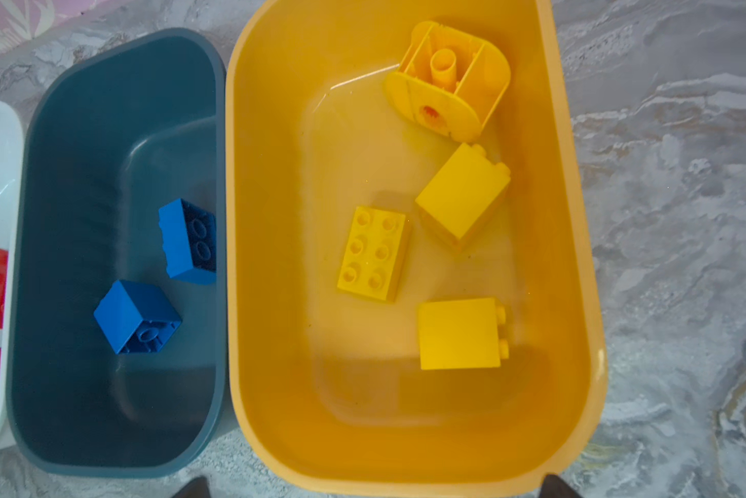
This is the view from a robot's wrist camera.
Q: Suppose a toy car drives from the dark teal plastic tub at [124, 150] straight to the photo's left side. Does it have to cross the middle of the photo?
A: no
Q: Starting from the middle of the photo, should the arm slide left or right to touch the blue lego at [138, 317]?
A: left
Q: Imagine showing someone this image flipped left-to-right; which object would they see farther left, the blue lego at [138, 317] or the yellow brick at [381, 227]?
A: the yellow brick
